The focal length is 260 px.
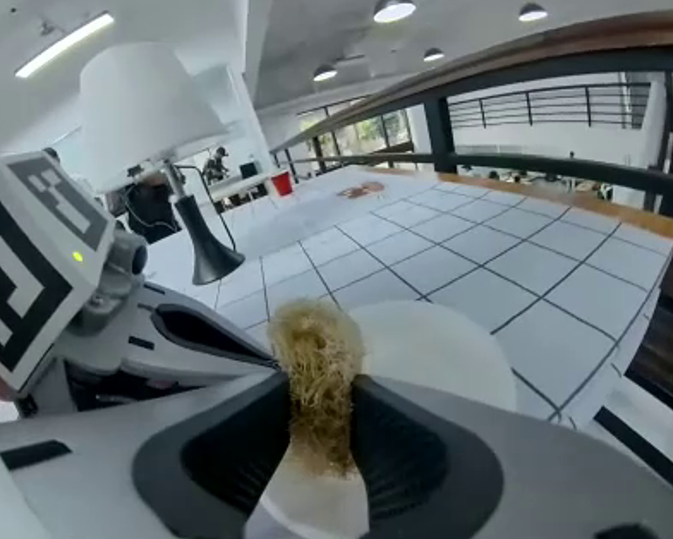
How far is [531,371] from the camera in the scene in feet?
0.433

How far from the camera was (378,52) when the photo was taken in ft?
14.673

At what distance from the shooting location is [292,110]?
17.675 ft

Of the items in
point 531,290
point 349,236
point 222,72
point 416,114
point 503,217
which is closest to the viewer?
point 531,290

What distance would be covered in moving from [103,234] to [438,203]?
1.366 ft

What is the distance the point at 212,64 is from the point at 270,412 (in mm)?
4161

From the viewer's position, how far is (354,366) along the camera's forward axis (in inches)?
3.93

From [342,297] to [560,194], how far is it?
0.340m

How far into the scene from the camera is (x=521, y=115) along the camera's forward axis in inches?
179.20

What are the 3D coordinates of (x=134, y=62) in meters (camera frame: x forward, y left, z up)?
(0.211, 0.247, 0.252)

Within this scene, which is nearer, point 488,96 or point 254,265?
point 254,265

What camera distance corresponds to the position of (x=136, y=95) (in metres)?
0.219

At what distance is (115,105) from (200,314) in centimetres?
28.0

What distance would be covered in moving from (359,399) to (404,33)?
6.460 m

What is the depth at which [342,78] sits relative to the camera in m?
4.972

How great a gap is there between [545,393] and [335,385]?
12.1cm

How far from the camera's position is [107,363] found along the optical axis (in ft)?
0.262

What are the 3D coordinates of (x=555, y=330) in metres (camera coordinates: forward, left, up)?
(0.147, -0.149, -0.043)

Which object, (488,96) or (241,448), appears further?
(488,96)

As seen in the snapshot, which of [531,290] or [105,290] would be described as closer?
[105,290]

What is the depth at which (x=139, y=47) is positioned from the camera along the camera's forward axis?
21.2 centimetres

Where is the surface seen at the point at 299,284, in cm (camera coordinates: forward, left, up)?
(30.3, 4.3, -1.7)

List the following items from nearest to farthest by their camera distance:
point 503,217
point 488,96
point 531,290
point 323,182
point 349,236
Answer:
point 531,290 < point 503,217 < point 349,236 < point 323,182 < point 488,96
